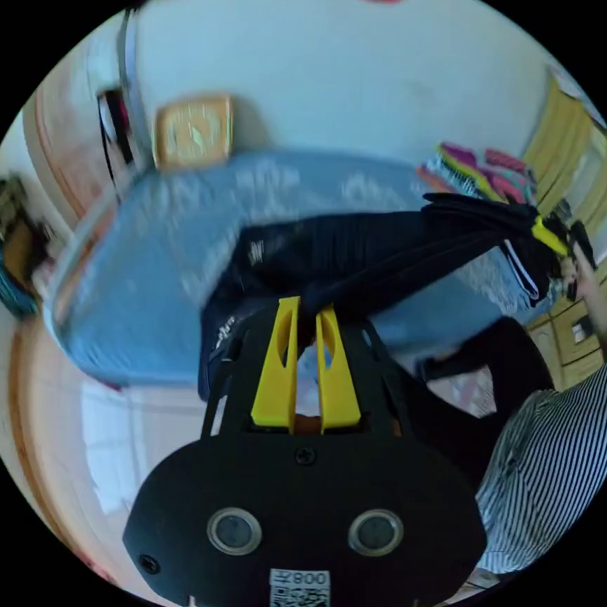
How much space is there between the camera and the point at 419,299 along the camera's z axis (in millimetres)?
426

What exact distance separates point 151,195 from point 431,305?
1013mm

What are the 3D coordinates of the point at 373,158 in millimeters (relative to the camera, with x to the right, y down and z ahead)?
(386, -807, 880)

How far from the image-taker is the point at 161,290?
1.232 feet

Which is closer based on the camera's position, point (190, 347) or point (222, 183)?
point (190, 347)

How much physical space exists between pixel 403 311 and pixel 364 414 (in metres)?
0.397

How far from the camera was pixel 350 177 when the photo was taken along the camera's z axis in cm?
71.3

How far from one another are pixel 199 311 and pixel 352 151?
3.519 feet

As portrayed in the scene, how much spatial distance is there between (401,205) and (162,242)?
0.835 metres

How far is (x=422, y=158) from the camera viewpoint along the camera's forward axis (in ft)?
2.850

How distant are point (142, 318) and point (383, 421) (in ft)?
1.534

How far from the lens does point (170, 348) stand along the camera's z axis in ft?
1.050

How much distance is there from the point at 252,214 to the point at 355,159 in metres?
0.706

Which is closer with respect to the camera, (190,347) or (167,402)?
(190,347)

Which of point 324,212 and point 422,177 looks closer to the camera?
point 324,212

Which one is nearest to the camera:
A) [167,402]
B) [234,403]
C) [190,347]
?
[234,403]

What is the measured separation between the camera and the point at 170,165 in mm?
638

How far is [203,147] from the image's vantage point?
641 millimetres

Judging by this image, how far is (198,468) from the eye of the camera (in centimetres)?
4.0

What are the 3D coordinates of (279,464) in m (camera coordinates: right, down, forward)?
(-0.007, 0.045, 0.044)

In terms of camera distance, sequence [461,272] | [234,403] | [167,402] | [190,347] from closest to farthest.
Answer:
1. [234,403]
2. [190,347]
3. [461,272]
4. [167,402]

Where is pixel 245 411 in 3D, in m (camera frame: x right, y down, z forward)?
(-0.021, 0.038, 0.062)

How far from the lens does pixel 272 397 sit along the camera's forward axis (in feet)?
0.219
